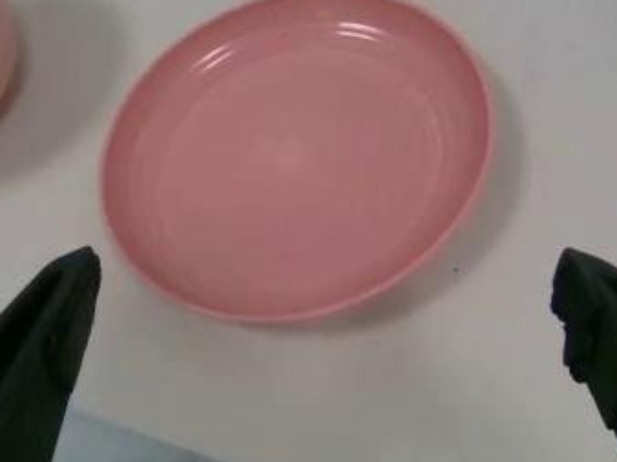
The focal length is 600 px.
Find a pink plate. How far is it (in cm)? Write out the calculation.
Location: (298, 147)
Opposite edges: (112, 229), (485, 79)
Apparent size = sqrt((485 - 112)^2 + (229 - 79)^2) = 402 px
Real size ≈ 16.3 cm
Depth = focal length * real size / apparent size = 600 * 16.3 / 402 = 24.3 cm
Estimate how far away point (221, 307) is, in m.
0.237
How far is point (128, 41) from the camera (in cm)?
32.2
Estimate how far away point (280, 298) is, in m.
0.236
